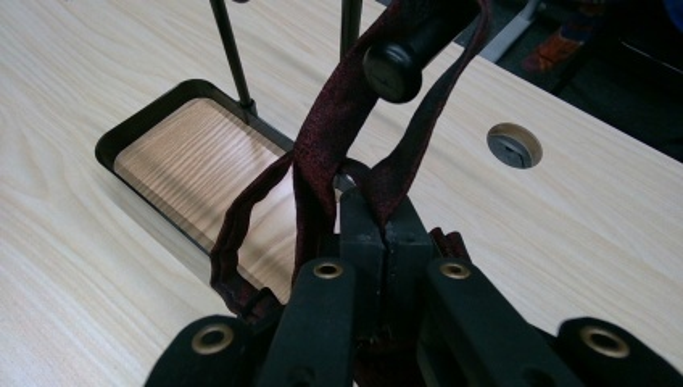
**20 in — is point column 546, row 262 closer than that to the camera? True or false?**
true

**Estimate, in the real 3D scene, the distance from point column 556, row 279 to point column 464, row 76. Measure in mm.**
Best guess: 202 mm.

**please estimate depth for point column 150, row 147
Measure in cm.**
Estimated at 26.6 cm.

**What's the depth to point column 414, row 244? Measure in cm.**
Point column 414, row 244 sits about 7.8 cm away.

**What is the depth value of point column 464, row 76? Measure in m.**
Approximately 0.342 m.

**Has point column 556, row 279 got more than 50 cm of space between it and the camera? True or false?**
false

